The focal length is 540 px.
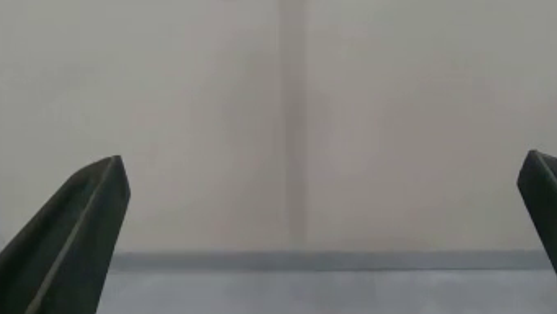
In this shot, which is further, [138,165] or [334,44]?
[138,165]

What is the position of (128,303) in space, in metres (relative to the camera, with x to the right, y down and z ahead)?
(-0.246, 0.239, 0.862)

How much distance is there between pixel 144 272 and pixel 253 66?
0.467 metres

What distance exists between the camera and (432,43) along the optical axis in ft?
1.949

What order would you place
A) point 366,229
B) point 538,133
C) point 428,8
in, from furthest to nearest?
point 366,229 → point 538,133 → point 428,8

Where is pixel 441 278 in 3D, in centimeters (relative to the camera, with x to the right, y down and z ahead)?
(27.7, 20.6, 88.9)

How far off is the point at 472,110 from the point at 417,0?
0.536ft

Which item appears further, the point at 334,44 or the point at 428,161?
the point at 428,161

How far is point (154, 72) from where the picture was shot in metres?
0.623

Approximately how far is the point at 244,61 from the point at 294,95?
73 mm

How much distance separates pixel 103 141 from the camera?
68.8 cm

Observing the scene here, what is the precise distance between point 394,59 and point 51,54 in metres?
0.386

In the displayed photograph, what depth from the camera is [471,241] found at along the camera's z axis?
796 millimetres

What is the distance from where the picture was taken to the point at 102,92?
642 millimetres

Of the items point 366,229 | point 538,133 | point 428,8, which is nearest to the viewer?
point 428,8

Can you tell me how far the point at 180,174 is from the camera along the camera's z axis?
719mm

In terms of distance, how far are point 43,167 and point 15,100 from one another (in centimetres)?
10.4

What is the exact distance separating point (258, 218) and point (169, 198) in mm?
130

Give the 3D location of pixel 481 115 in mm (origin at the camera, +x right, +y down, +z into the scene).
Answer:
(248, -51, 655)

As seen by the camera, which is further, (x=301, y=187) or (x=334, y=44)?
(x=301, y=187)

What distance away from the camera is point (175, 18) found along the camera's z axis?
0.582 metres

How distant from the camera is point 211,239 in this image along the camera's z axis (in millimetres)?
797

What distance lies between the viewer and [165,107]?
65.2 centimetres
